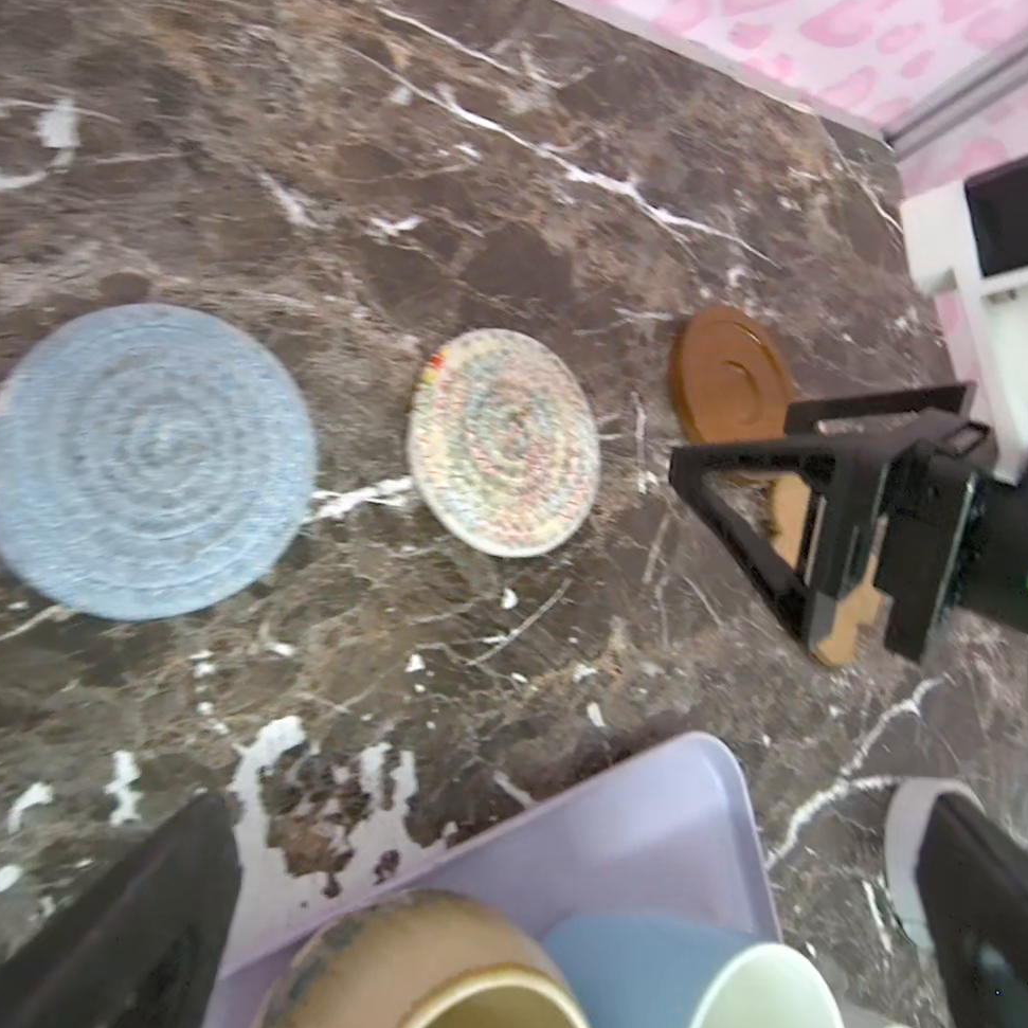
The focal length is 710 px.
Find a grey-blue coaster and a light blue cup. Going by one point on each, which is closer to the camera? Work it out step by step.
Grey-blue coaster: at (149, 439), depth ≈ 25.5 cm
Light blue cup: at (686, 991), depth ≈ 21.9 cm
Depths: 21.9 < 25.5
Closer: light blue cup
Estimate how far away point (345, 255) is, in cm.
32.6
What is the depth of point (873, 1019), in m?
0.277
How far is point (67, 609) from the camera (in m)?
0.233
